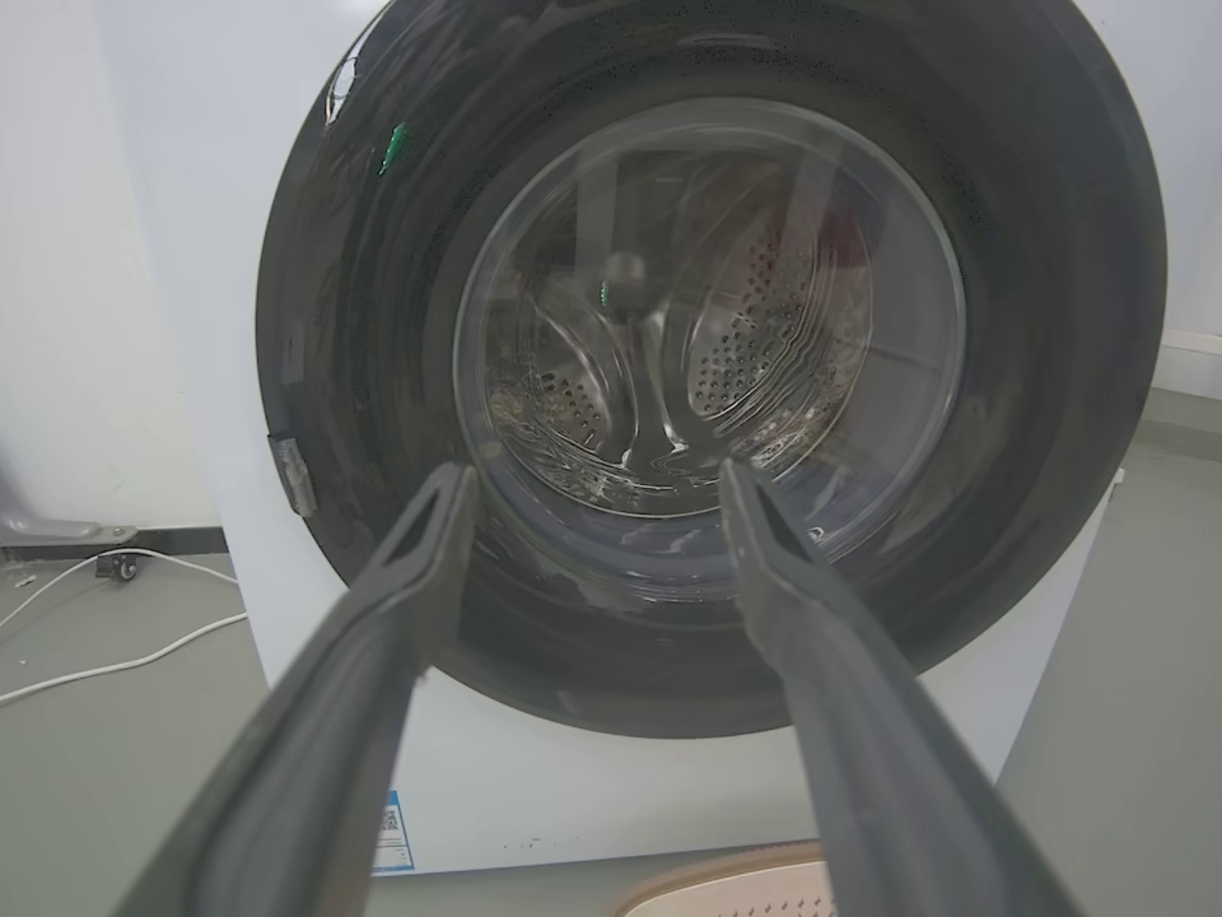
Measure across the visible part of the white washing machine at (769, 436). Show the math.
Real size ~ 54.1 cm
Edge pixels: (199, 436), (1128, 436)
Size in pixels = 1128 - 199 = 929 px
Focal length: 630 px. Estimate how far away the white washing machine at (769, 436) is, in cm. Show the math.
Depth = focal length * real size / size in pixels = 630 * 54.1 / 929 = 36.7 cm
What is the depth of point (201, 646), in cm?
85.5
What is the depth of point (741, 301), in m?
0.405
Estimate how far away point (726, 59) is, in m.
0.290
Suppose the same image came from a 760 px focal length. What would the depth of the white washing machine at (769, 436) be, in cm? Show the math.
Depth = focal length * real size / size in pixels = 760 * 54.1 / 929 = 44.3 cm
